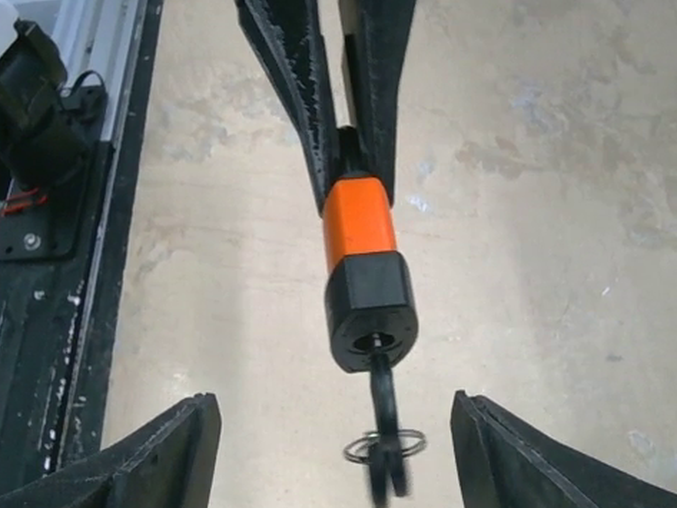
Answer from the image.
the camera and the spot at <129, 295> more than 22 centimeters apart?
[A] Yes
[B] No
[A]
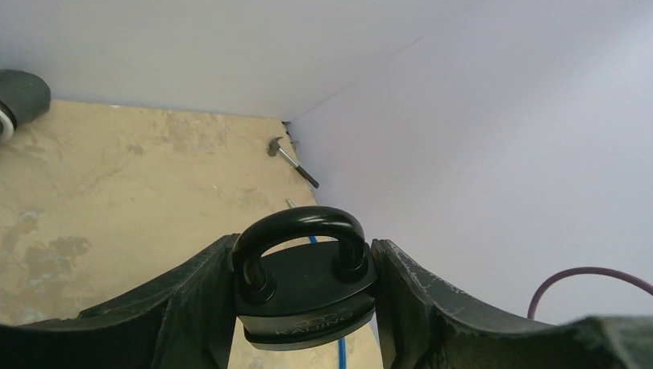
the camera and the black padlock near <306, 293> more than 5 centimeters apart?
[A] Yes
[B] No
[A]
